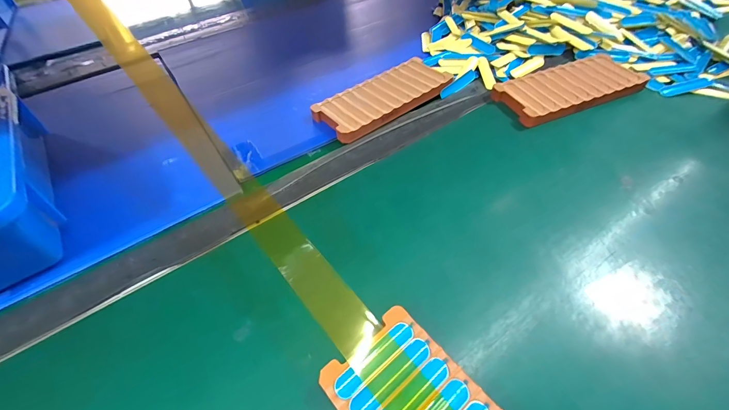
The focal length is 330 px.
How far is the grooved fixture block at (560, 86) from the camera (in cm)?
41.3
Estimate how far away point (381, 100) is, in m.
0.41
